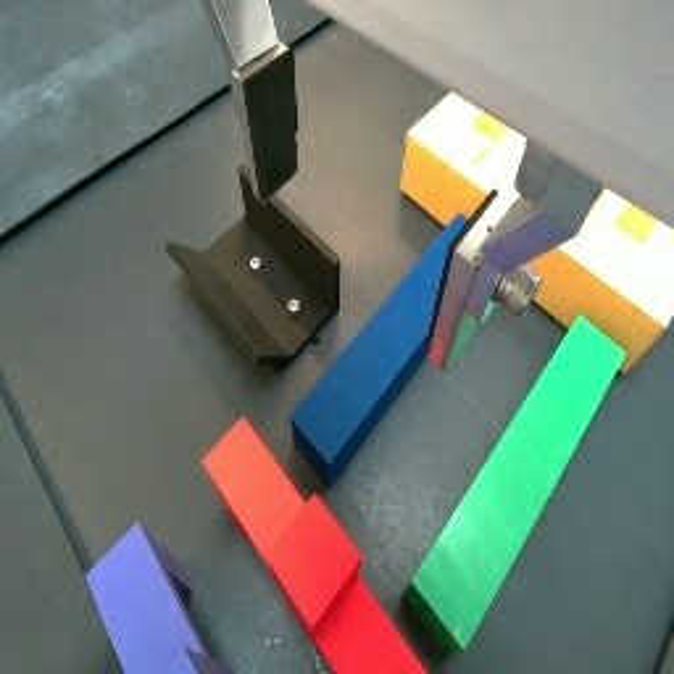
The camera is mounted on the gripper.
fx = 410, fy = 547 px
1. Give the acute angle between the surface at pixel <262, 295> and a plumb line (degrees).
89°
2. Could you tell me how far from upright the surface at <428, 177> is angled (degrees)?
0°
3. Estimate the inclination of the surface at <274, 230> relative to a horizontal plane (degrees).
88°
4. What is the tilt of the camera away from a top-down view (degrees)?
34°
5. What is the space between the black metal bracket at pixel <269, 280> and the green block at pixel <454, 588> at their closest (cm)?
14.4 centimetres
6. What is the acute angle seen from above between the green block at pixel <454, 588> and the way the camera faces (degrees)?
44°
